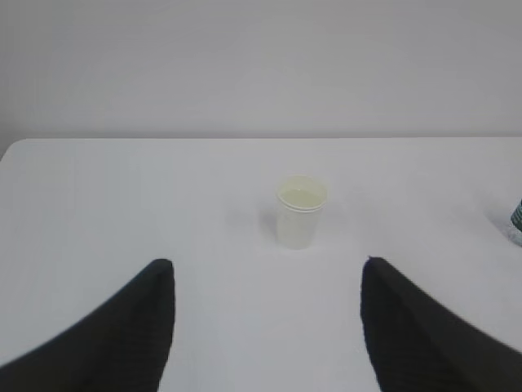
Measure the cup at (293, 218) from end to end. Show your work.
True span: about 10.1 cm
Opposite edges: (285, 246), (307, 176)
Span in pixels = sqrt((307 - 285)^2 + (246 - 176)^2) = 73 px
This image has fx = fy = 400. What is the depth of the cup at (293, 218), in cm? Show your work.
Depth = focal length * true span / span in pixels = 400 * 10.1 / 73 = 55.3 cm
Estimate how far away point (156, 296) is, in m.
0.101
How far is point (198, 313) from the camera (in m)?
0.455
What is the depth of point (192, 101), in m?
0.749
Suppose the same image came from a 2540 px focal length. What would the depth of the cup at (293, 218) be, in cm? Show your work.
Depth = focal length * true span / span in pixels = 2540 * 10.1 / 73 = 351.4 cm
